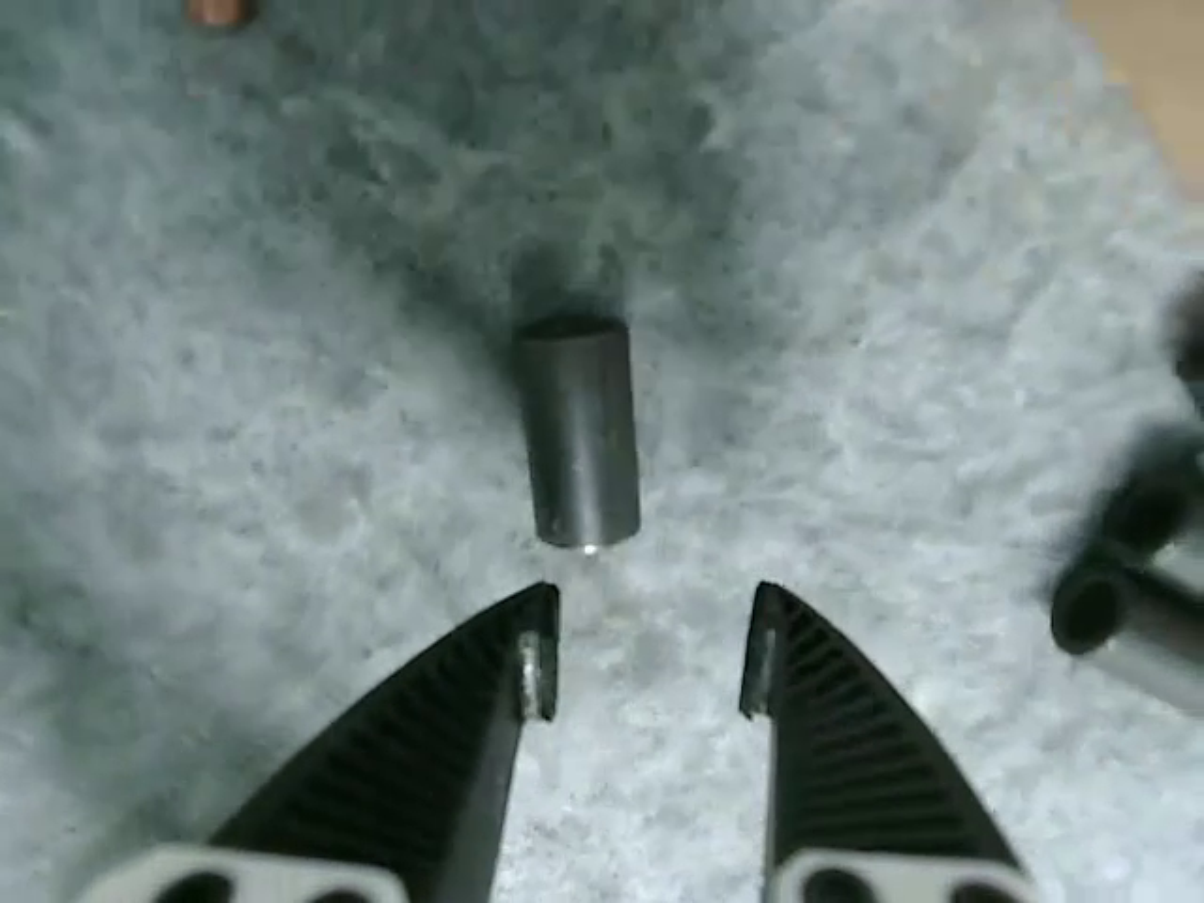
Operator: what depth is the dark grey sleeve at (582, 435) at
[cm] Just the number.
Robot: 13.5
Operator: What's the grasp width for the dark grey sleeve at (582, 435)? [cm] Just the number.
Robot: 1.8
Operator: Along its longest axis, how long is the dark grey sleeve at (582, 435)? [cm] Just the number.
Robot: 3.9
